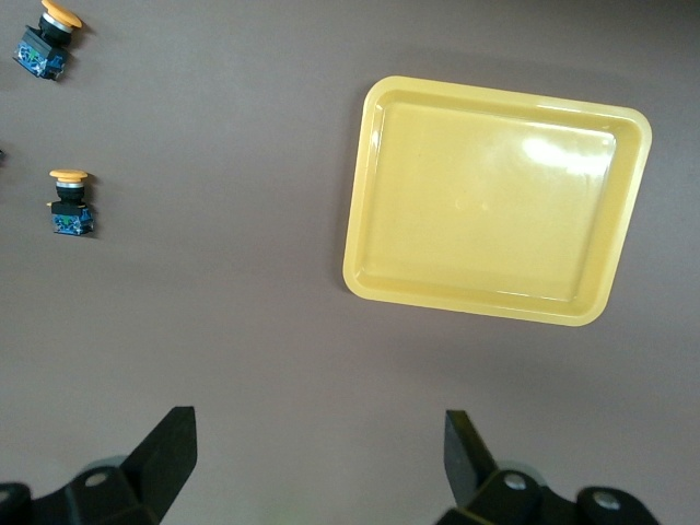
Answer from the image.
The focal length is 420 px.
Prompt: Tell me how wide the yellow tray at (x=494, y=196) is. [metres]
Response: The yellow tray at (x=494, y=196): about 0.336 metres.

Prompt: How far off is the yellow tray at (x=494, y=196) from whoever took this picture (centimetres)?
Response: About 52.8 centimetres from the camera.

